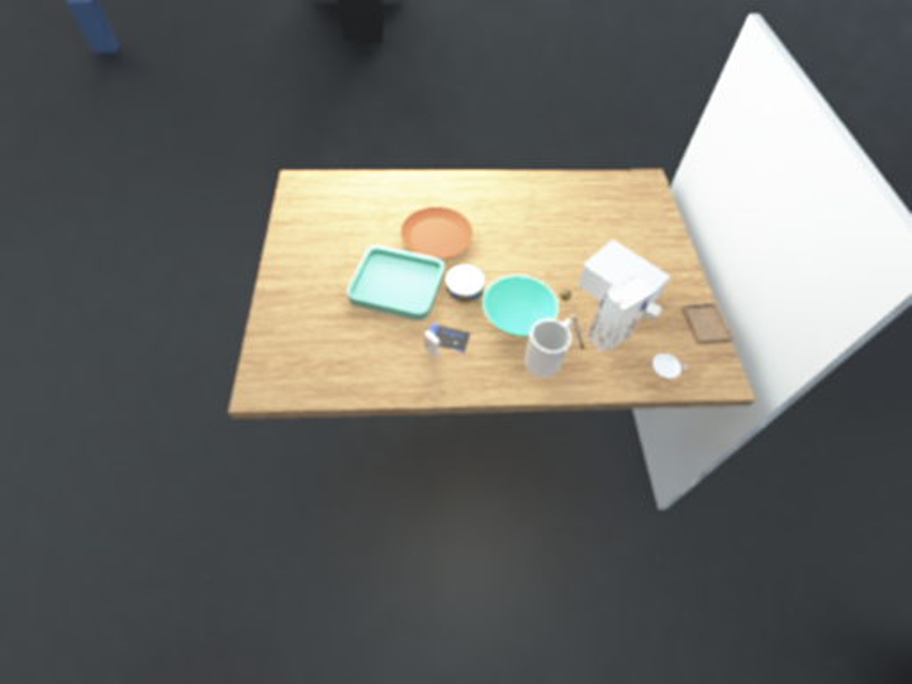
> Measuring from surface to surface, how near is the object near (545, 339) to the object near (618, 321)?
49 millimeters
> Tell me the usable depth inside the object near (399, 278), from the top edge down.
21 millimeters
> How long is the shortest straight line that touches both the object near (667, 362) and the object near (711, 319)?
73 millimeters
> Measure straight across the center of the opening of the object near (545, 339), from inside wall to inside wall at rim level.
71 millimeters
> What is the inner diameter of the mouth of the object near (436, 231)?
170 millimeters
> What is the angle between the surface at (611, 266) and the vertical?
90 degrees
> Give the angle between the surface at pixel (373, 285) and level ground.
0 degrees
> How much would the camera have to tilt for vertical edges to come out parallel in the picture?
56 degrees
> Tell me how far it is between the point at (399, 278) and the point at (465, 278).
152 millimeters
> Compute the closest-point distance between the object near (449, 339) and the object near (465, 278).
70 millimeters
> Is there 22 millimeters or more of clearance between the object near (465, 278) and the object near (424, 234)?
yes
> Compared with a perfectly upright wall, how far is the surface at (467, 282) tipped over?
89 degrees
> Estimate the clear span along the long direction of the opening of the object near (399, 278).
170 millimeters
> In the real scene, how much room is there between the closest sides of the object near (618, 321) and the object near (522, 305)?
75 millimeters
